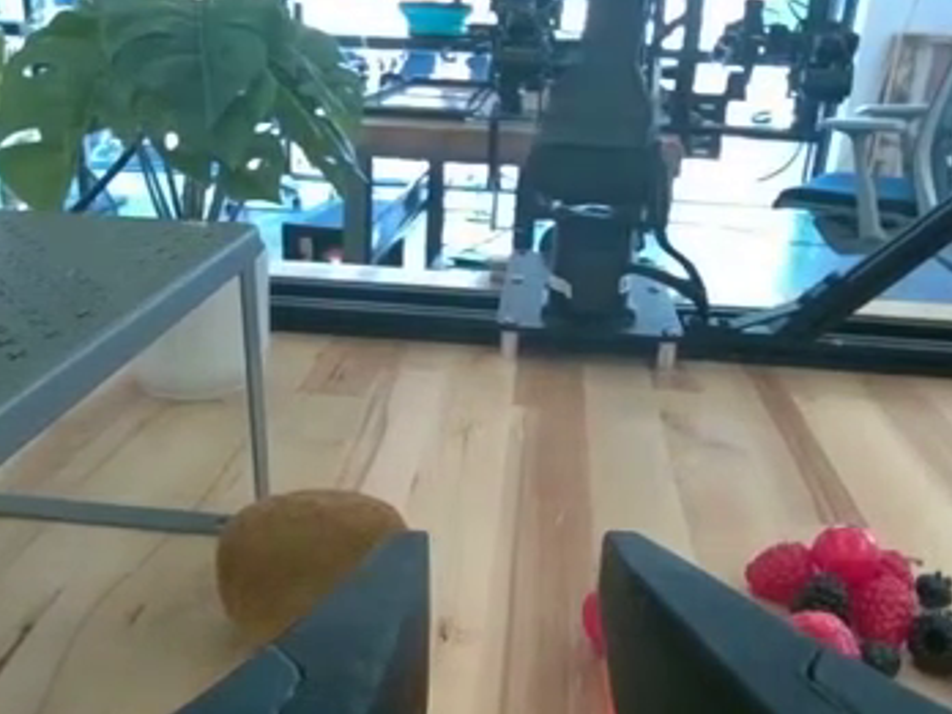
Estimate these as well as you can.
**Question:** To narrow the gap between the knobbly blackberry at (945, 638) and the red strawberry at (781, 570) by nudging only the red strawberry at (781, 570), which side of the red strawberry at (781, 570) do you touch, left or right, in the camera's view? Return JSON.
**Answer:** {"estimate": "left"}

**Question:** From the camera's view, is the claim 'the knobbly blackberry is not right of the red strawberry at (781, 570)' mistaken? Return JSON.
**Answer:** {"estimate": "yes"}

